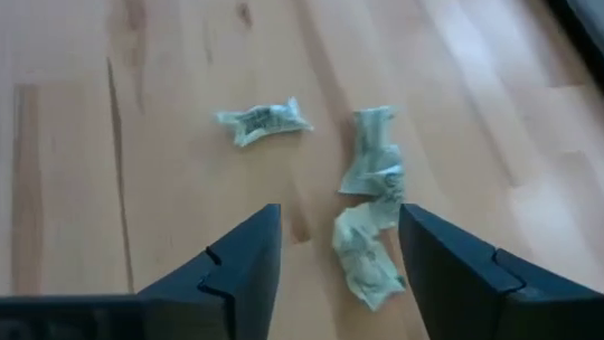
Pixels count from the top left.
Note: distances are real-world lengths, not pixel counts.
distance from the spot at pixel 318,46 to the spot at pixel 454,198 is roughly 5.2 in
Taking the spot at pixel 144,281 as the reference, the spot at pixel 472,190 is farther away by 2.3 in.
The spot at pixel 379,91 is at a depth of 9.4 in.
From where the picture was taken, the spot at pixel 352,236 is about 7.1 in away.
